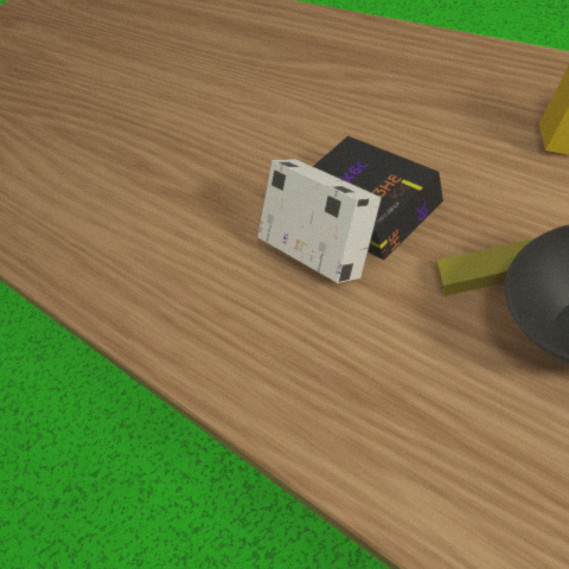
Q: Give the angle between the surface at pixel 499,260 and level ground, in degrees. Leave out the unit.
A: 0
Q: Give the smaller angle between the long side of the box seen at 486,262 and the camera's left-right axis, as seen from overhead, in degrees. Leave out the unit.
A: 3
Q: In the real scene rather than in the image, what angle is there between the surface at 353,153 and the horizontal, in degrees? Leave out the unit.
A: 0
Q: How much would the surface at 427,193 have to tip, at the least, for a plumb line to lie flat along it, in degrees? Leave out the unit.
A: 1
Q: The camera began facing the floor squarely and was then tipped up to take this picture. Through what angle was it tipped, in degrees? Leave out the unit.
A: 44
